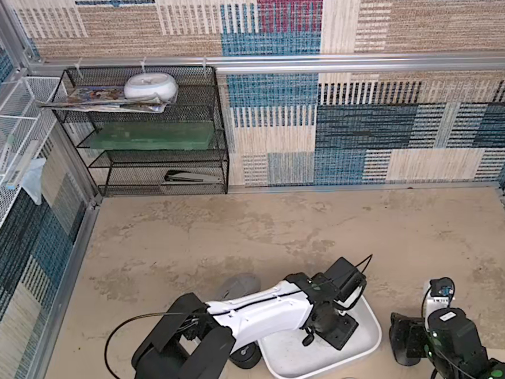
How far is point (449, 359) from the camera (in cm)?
66.5
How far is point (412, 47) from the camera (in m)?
0.956
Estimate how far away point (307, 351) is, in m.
0.926
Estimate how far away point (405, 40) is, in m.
0.946
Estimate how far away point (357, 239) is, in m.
1.123
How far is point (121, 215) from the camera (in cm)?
117.4
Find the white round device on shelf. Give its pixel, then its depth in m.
(143, 87), 0.908 m
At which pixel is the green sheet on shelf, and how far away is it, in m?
(106, 136), 1.013 m
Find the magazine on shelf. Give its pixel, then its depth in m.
(104, 97), 0.936 m
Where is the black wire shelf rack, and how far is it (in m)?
(160, 129), 1.122 m
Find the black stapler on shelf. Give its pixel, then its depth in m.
(171, 174), 1.123 m
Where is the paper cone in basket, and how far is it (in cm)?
(31, 171), 80.1 cm
